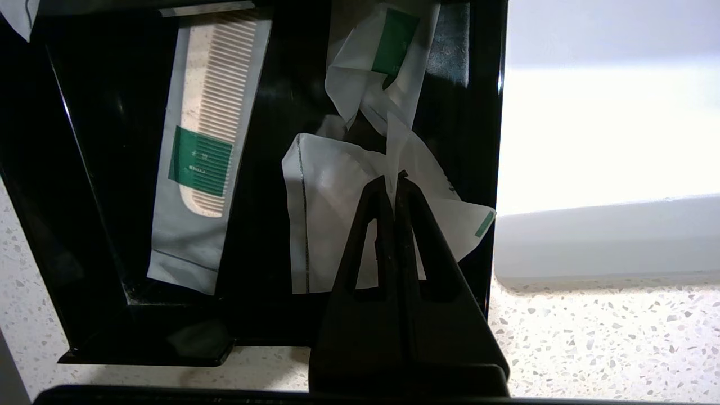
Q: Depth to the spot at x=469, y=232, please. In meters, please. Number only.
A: 0.150
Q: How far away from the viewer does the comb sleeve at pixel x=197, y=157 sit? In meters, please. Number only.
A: 0.177
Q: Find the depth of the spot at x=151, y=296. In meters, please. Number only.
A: 0.214
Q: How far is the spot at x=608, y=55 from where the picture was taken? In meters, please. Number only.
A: 0.140
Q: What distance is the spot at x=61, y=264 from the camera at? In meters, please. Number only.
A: 0.175
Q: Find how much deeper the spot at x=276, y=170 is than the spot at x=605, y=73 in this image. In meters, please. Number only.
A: 0.039
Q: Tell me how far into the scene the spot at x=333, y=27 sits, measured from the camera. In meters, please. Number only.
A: 0.152
